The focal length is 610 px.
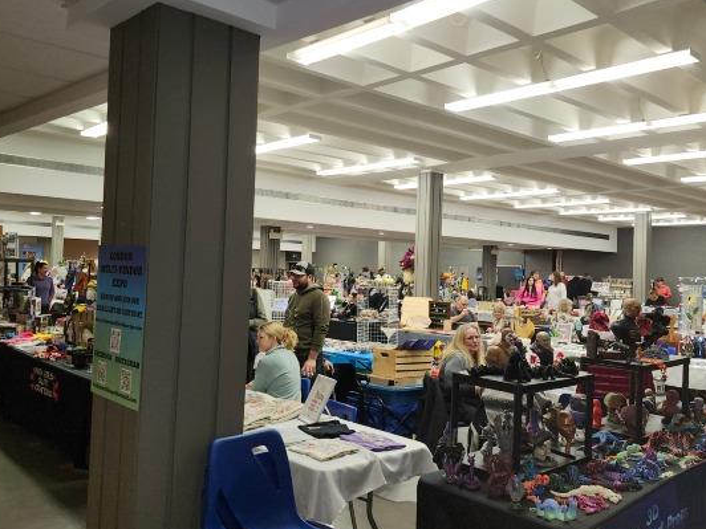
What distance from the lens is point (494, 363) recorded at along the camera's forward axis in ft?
9.08

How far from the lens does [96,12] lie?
109 inches

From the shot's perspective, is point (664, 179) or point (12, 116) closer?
point (12, 116)

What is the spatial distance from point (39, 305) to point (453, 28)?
19.3 feet

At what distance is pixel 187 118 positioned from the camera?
2641 millimetres

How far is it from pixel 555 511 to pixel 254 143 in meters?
2.01

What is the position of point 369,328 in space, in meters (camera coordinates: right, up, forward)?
(0.23, -0.85, 8.23)

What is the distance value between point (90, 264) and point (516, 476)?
6.70m

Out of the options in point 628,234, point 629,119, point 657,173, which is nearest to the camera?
point 629,119

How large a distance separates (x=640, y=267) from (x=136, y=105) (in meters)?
16.6

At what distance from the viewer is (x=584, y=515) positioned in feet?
7.24

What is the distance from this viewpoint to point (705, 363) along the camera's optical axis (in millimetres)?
6129

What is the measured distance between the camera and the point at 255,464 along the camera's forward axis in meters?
2.72

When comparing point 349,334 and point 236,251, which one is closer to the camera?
point 236,251

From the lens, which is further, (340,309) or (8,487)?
(340,309)

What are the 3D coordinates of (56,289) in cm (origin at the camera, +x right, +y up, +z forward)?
(-504, -43, 1059)

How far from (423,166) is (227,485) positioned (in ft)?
25.9

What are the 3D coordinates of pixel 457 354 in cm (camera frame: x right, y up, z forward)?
(77, -67, 451)

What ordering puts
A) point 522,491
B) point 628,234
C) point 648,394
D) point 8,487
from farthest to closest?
point 628,234
point 8,487
point 648,394
point 522,491

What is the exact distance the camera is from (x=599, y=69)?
5119 mm

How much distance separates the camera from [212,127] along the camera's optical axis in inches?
107

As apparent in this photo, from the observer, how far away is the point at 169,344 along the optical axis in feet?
8.59

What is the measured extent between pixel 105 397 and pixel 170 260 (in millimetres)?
730
